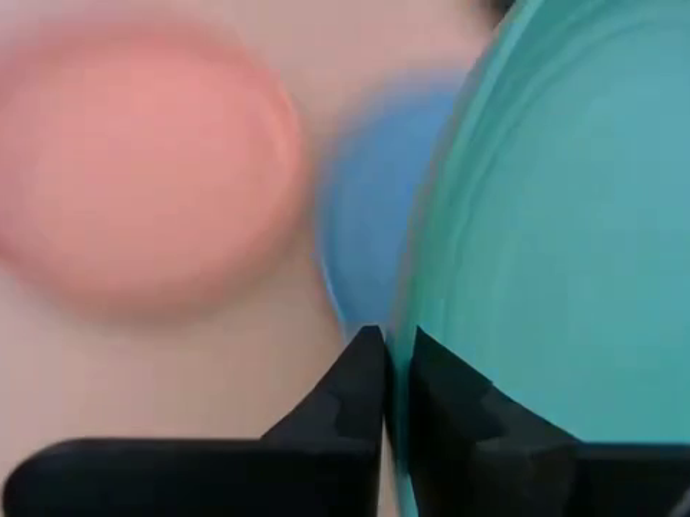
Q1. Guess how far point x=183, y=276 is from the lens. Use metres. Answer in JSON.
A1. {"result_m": 0.252}

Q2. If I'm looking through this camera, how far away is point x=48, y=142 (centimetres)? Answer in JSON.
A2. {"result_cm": 26.1}

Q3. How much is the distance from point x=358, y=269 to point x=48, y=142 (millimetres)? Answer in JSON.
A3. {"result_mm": 190}

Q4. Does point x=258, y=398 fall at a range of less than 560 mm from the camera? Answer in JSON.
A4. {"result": true}

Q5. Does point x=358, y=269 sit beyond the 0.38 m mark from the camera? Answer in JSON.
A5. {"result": false}

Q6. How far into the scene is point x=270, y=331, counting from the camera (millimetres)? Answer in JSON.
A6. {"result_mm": 254}

